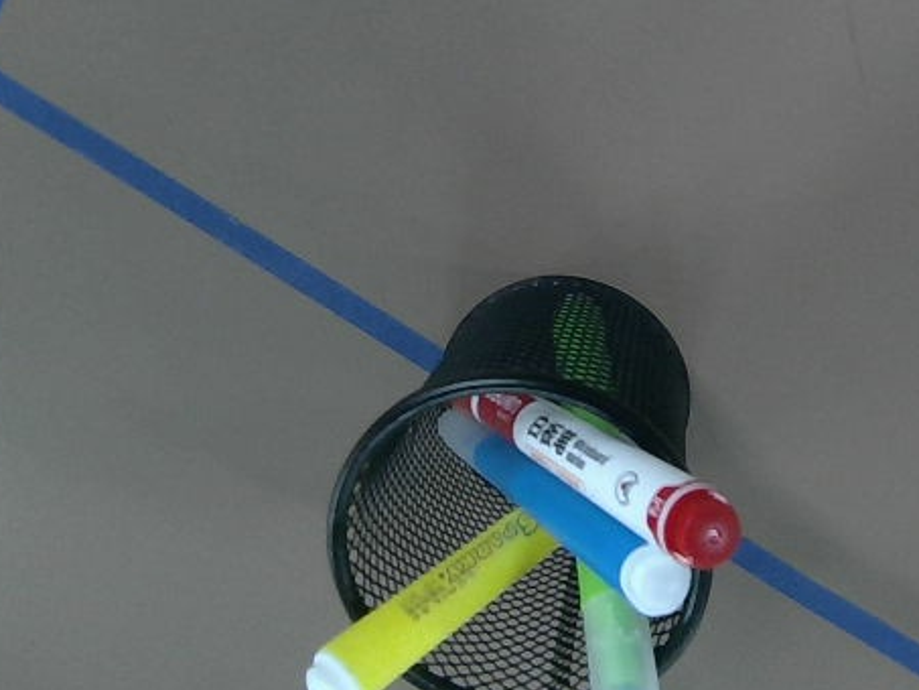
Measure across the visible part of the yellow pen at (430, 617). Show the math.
Real size ≈ 1.6 cm
Edges: (405, 586), (447, 638)
Size in pixels = √((447 − 405)² + (638 − 586)²) = 67 px
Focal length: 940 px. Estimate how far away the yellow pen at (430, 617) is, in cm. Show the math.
Depth = focal length × real size ÷ size in pixels = 940 × 1.6 ÷ 67 = 22.4 cm
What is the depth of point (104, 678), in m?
0.361
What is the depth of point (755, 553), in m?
0.313
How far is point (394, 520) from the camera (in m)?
0.252
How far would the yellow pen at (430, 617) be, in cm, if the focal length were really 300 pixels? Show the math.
Depth = focal length × real size ÷ size in pixels = 300 × 1.6 ÷ 67 = 7.2 cm
